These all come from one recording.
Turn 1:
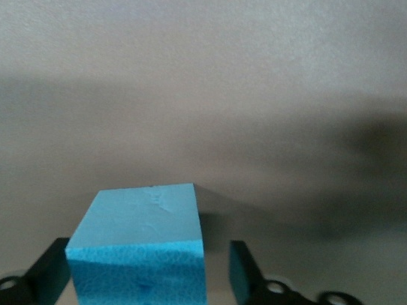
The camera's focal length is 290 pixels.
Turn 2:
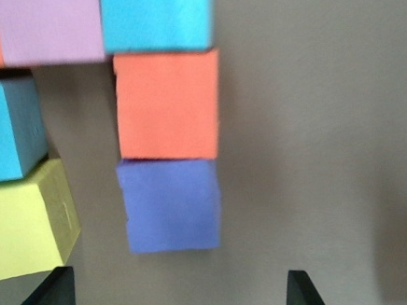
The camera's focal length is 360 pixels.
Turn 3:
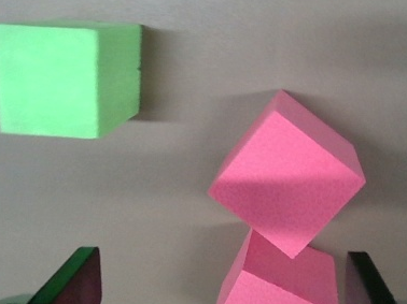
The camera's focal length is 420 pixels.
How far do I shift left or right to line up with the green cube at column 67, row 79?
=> 8.5 cm left
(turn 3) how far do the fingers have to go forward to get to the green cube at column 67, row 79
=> 6.0 cm
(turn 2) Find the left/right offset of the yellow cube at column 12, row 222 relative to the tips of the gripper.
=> 11.3 cm left
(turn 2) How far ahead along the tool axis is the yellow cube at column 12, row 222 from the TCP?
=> 6.8 cm
